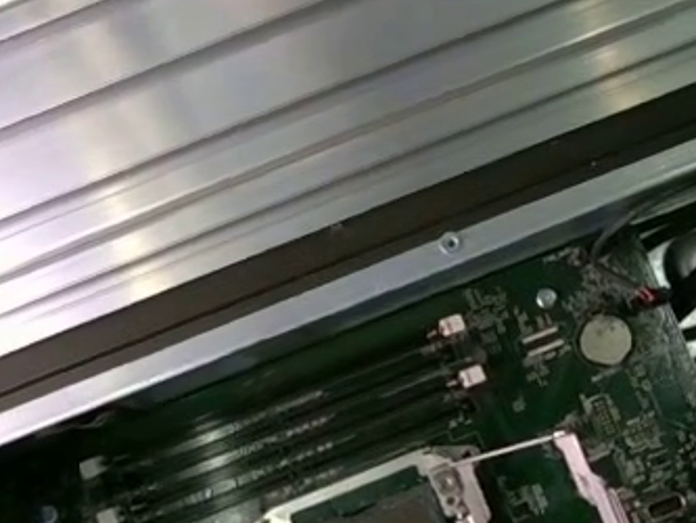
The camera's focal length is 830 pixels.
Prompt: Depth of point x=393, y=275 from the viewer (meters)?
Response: 0.183

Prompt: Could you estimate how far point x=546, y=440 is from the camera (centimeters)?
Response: 31.5

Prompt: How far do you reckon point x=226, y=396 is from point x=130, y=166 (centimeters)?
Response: 12.1

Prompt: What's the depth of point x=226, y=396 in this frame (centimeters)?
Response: 33.1

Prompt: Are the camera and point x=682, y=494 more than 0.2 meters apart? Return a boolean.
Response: True

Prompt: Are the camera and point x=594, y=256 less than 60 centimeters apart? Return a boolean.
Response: True

